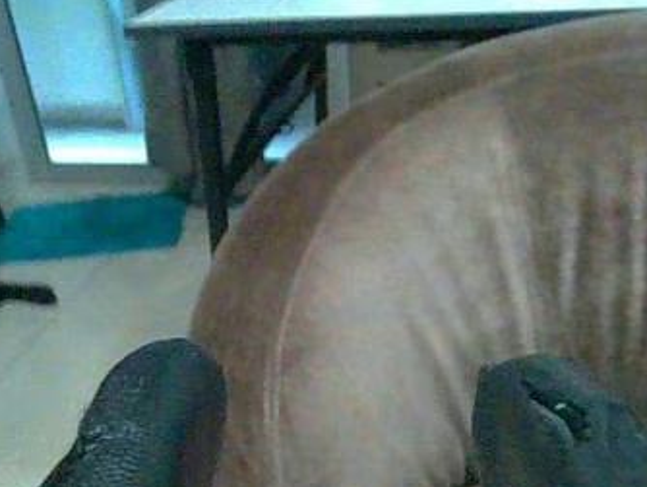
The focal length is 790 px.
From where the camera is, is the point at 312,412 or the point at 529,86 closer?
the point at 312,412

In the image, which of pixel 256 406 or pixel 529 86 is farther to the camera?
pixel 529 86

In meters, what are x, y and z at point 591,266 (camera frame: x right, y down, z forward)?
(0.217, 0.020, 0.655)

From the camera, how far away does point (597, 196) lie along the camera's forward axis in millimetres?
654

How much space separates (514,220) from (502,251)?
0.03 meters

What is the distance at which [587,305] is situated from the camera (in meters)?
0.66

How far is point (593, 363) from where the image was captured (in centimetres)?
66.6

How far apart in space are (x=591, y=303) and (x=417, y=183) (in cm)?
17.7

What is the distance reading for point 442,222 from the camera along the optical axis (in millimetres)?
628

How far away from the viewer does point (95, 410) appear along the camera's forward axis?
80 mm

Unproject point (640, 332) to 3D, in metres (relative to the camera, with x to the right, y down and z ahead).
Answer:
(0.259, 0.074, 0.656)

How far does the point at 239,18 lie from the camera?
2.906 feet

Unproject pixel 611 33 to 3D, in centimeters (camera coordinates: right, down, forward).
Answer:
(24.1, -17.4, 69.9)

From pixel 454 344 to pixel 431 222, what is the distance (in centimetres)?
9.8

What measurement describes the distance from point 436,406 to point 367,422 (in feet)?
0.26

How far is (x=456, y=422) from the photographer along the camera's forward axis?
63.7cm

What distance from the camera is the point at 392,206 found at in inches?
24.11

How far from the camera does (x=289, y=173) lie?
2.080 ft

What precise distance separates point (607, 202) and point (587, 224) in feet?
0.07

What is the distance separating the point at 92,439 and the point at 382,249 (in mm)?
530
